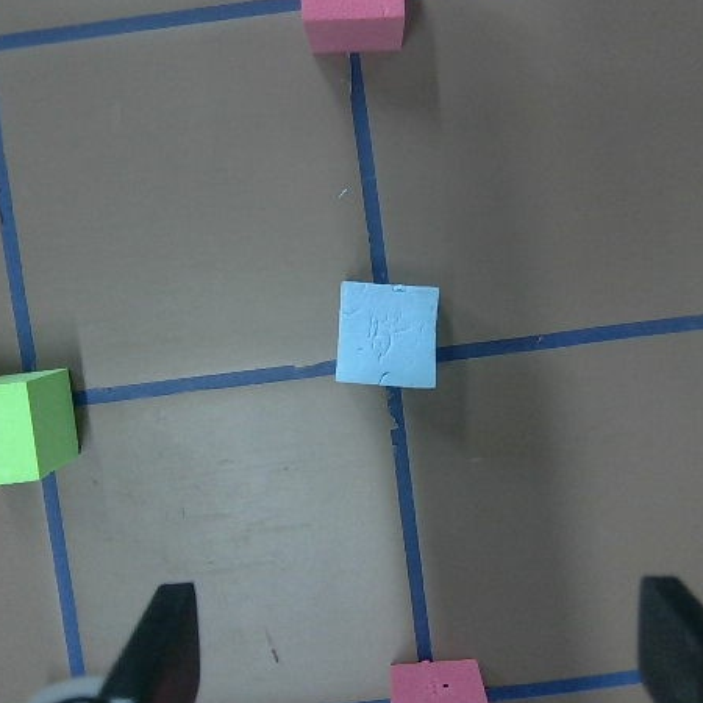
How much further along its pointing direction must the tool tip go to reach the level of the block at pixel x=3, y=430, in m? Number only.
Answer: 0.265
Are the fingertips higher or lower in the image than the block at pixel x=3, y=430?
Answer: lower
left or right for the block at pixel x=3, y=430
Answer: left
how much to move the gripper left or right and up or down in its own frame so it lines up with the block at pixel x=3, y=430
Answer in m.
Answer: left 0.224 / down 0.029
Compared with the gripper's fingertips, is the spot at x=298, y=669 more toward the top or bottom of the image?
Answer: bottom
